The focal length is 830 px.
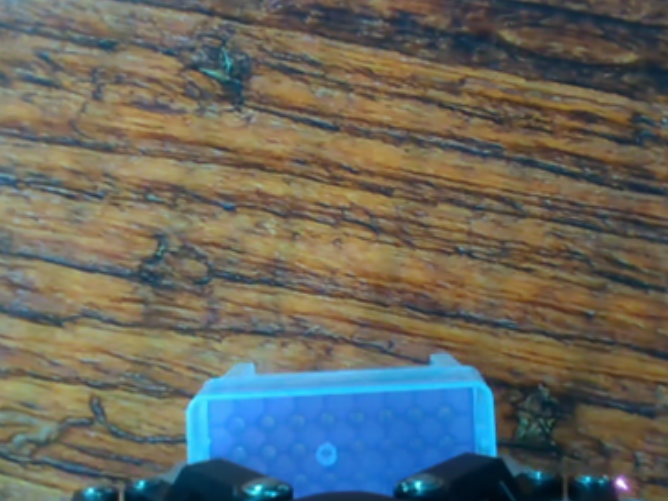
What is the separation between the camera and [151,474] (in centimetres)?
30.9

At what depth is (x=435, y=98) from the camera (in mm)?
315

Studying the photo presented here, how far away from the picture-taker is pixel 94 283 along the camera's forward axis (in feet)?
1.02

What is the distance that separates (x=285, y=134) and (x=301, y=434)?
160 millimetres

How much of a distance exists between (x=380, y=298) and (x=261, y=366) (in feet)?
0.17

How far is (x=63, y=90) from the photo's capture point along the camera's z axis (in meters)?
0.32

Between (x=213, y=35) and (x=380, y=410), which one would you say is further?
(x=213, y=35)

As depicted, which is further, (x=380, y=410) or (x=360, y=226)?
(x=360, y=226)

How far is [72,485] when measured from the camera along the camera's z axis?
0.31 m

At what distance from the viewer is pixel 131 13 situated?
317 millimetres

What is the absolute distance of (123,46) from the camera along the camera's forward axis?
316 mm

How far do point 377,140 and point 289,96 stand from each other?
38 mm

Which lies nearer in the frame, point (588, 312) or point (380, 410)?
point (380, 410)

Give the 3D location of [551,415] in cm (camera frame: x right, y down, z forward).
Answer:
(8.1, 6.2, 30.9)

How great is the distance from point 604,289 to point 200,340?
153 mm

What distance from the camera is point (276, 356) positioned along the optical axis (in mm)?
311

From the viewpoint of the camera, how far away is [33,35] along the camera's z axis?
31.6 cm

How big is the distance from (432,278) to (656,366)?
0.09 metres

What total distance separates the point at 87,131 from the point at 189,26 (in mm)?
55

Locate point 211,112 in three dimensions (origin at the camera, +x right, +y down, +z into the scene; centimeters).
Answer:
(-4.6, -5.2, 31.5)

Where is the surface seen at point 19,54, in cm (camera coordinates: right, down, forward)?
(-11.8, -7.4, 31.6)
